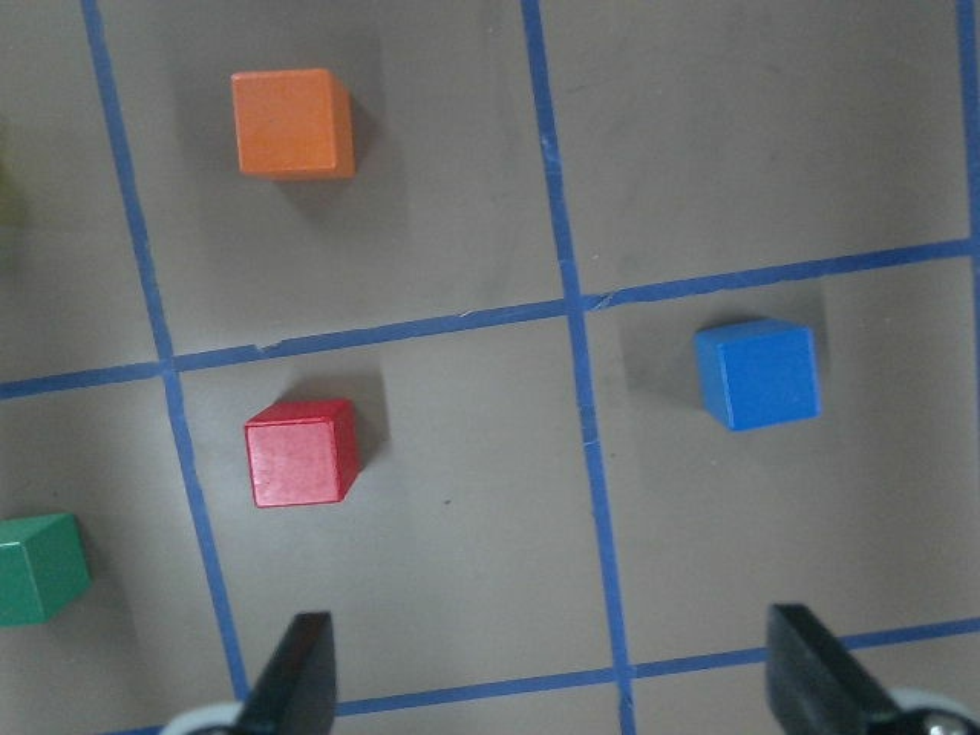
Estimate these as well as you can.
Which way does the blue block at x=757, y=366 slide in the picture if it's pulled toward the red block at x=303, y=463, right or left? Answer: left
Pushing the red block at x=303, y=463 rightward: does that bring it nearer the image centre? Answer: yes
